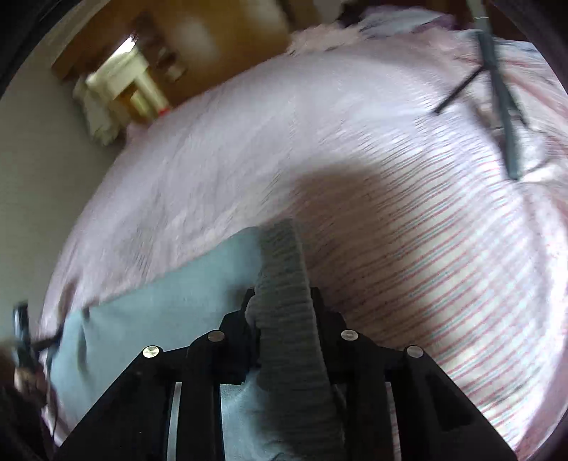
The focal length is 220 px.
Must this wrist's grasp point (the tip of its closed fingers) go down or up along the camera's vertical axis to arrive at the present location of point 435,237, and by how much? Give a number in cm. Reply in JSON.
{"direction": "up", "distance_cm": 3.7}

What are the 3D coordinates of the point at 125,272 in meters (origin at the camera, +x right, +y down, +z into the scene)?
(-0.221, 0.047, 0.242)

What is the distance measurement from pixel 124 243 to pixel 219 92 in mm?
792

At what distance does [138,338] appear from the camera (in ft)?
0.545

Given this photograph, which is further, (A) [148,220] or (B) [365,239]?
(A) [148,220]

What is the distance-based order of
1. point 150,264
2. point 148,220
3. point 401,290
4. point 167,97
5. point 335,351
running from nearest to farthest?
point 335,351 → point 401,290 → point 150,264 → point 148,220 → point 167,97

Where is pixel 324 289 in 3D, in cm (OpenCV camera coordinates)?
(2.5, 3.2, 13.4)

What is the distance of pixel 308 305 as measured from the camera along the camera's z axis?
91 millimetres

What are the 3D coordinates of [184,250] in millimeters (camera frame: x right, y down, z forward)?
(-102, 12, 209)

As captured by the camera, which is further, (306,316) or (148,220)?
(148,220)

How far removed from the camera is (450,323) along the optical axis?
90mm

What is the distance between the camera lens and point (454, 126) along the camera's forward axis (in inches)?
6.74

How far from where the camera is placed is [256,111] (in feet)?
1.236

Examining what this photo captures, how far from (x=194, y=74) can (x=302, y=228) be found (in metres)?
2.740

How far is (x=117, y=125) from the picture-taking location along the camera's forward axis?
5.848 ft

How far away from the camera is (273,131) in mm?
290

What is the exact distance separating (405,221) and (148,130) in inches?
60.20

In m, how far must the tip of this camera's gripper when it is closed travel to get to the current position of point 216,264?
0.075

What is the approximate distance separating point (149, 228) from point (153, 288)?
0.116 meters

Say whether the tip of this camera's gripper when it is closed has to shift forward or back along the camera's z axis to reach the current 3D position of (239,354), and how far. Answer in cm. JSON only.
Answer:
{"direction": "back", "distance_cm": 5.9}

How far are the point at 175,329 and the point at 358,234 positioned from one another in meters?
0.163

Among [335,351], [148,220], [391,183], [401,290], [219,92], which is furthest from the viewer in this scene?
[219,92]

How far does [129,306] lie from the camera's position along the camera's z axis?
0.649ft

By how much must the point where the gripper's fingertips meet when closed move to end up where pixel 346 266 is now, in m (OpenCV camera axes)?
(0.039, -0.018, 0.008)

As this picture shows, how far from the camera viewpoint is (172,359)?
0.063 meters

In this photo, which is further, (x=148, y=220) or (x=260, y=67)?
(x=260, y=67)

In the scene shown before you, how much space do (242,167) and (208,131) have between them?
0.249 meters
